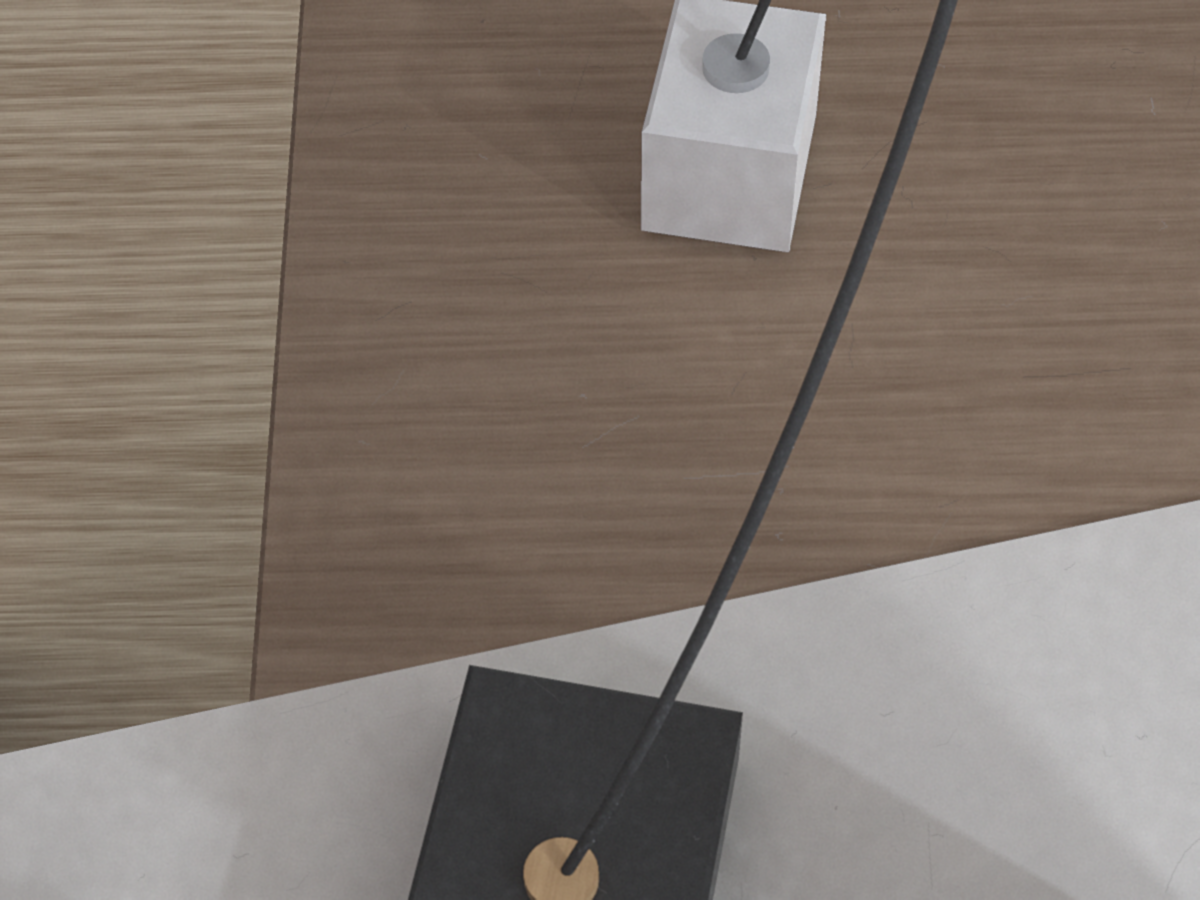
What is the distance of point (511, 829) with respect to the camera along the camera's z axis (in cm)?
64.7

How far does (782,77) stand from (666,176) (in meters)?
0.05

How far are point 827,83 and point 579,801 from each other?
12.80 inches

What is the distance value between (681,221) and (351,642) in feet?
0.64

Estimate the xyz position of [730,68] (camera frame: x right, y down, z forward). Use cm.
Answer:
(4.4, -13.0, 77.1)

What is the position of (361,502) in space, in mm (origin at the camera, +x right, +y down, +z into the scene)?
(-79, 17, 753)

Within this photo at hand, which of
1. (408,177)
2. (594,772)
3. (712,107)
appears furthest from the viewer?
(408,177)

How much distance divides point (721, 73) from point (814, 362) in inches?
10.23

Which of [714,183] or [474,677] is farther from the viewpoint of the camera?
[714,183]

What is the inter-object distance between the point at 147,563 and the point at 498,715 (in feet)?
3.46

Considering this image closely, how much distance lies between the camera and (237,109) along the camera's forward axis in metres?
1.92

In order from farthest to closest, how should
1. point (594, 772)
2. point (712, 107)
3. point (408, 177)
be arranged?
1. point (408, 177)
2. point (712, 107)
3. point (594, 772)

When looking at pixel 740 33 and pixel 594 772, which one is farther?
pixel 740 33

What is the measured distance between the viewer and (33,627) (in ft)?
5.41

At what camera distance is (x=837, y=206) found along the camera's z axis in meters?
0.82

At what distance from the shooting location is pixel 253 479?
1715 millimetres

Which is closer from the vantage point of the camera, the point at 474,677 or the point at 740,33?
the point at 474,677

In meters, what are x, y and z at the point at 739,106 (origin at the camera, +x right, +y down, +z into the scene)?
(0.047, -0.116, 0.768)

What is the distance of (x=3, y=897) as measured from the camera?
675 mm

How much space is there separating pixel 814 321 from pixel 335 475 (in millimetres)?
175

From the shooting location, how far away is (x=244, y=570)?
1.67 metres

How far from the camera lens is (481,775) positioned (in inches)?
25.82

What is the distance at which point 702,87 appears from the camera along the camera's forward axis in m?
0.77
